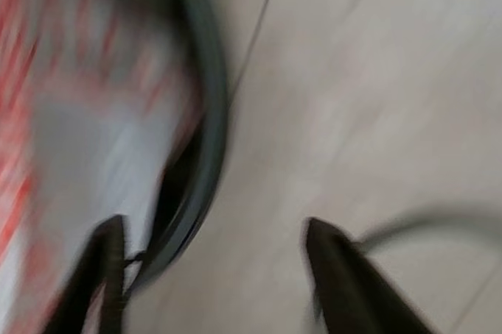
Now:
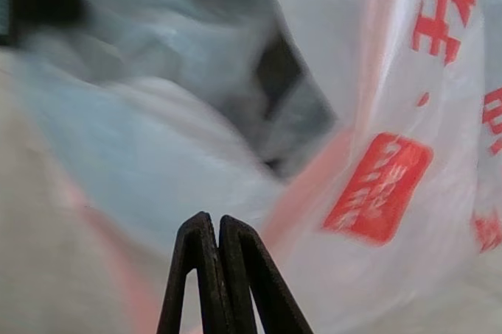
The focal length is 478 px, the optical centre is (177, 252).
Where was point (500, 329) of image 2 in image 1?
[367, 218]
